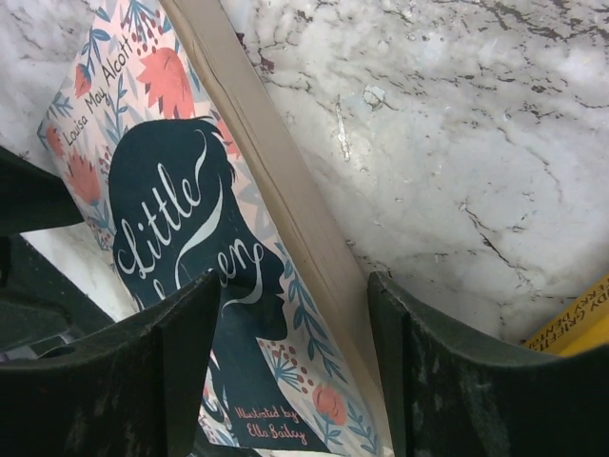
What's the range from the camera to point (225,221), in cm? 14.0cm.
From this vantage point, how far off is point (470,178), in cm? 12.3cm.
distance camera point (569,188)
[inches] 4.3in.
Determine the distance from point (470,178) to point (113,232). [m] 0.169m.
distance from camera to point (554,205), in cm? 11.3cm.
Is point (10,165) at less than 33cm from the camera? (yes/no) Yes.
